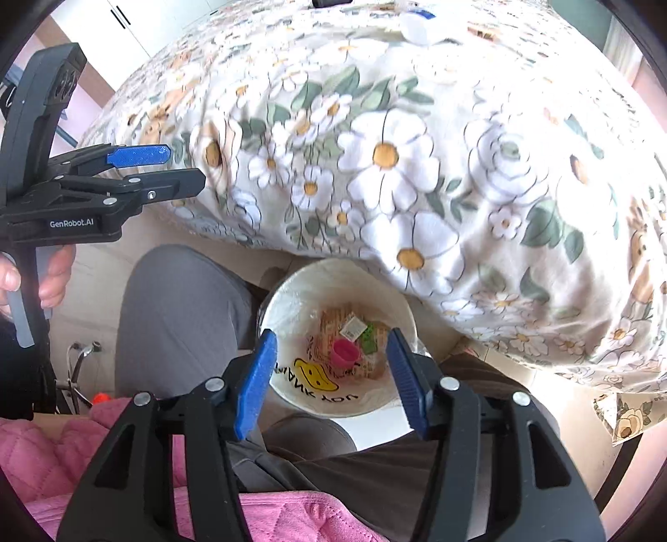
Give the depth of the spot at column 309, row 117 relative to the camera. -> 17.9 centimetres
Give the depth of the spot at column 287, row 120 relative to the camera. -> 18.7 centimetres
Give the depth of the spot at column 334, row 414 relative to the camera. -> 33.8 centimetres
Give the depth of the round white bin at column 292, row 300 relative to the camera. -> 44.3 centimetres
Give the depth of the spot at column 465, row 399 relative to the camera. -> 6.4 centimetres
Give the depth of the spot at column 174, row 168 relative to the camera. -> 24.9 centimetres
